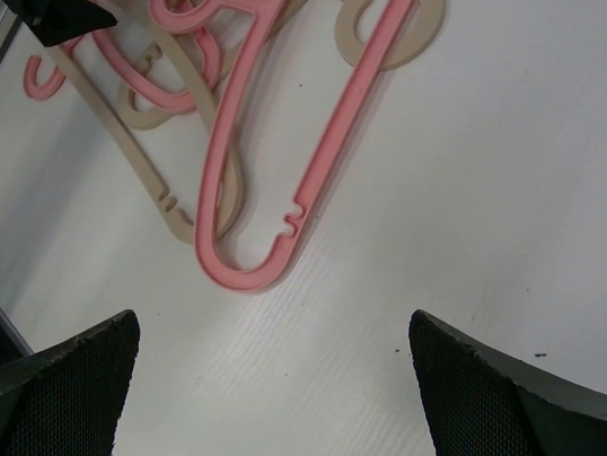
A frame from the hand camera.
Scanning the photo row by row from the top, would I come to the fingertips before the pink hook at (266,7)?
no

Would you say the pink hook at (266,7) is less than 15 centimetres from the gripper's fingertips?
no

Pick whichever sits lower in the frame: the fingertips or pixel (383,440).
pixel (383,440)

